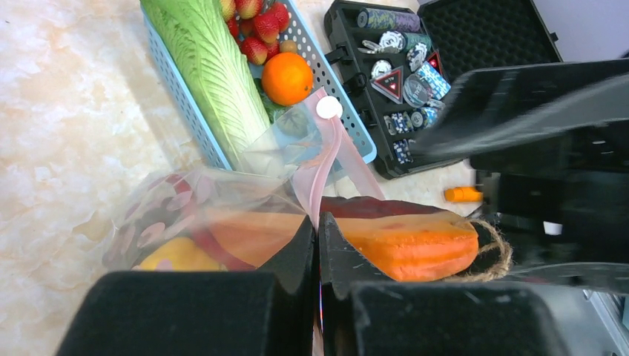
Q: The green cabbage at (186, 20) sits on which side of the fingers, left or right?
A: left
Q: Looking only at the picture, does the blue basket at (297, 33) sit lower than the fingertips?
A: no
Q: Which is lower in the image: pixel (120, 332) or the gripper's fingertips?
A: pixel (120, 332)
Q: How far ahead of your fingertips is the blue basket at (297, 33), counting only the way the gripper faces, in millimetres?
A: 398 mm
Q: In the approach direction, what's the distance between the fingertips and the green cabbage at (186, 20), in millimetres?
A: 265 mm
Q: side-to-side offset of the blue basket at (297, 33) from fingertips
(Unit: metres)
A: 0.034 m to the left
